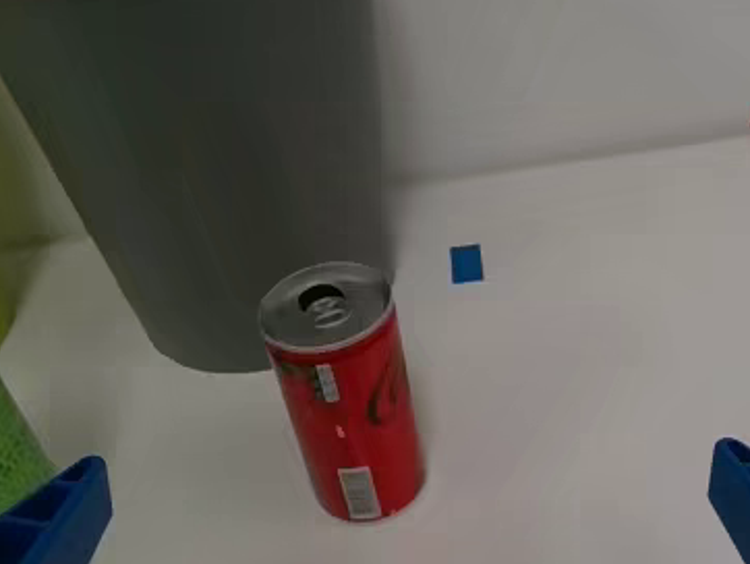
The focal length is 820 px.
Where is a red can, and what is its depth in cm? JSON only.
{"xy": [347, 392], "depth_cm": 30.2}
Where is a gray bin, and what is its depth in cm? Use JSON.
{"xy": [197, 123], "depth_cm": 34.8}
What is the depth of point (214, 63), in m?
0.334
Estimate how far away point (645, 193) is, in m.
0.525
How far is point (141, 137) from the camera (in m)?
0.350
